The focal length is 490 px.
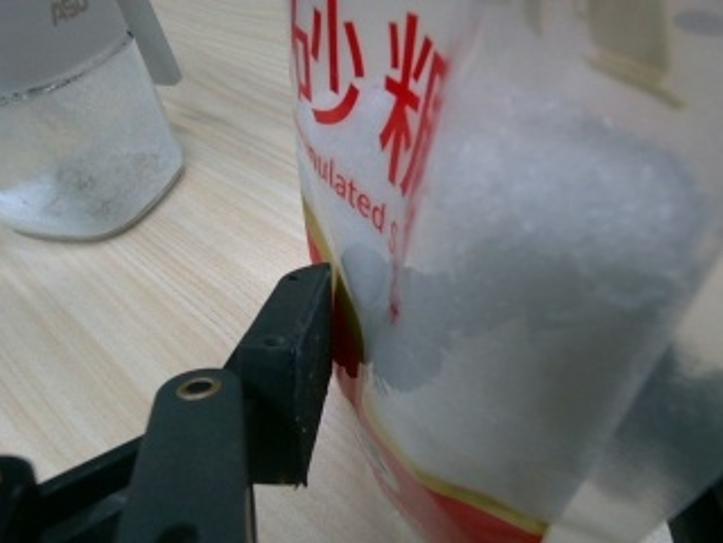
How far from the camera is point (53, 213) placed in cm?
21.0

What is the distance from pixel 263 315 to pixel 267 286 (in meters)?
0.113

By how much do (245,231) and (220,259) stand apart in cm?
1.8

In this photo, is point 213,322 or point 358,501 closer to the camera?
point 358,501

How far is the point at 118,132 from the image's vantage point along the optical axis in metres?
0.207

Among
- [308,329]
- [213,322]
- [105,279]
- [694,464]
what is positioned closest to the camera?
[694,464]

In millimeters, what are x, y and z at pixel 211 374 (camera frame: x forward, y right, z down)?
(71, -21, 15)

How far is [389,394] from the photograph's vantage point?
79mm

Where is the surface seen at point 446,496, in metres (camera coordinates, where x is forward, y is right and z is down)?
(0.077, 0.014, 0.036)

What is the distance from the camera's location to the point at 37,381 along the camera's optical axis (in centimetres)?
17.3

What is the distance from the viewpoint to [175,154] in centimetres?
24.3

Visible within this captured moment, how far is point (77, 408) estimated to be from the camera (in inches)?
6.45

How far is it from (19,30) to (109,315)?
98mm

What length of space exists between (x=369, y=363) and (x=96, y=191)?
171mm

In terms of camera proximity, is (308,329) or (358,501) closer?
(308,329)

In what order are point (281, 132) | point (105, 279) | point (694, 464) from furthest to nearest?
point (281, 132)
point (105, 279)
point (694, 464)

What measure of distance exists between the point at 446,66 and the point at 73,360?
17.3cm

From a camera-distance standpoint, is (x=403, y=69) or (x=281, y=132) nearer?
(x=403, y=69)

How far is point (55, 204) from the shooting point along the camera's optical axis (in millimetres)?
207

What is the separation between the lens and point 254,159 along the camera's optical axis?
0.255 meters

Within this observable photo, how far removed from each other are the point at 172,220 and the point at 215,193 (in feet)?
0.079

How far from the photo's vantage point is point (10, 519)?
5.3 cm

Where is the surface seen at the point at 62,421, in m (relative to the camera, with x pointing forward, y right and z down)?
(0.161, -0.094, 0.047)
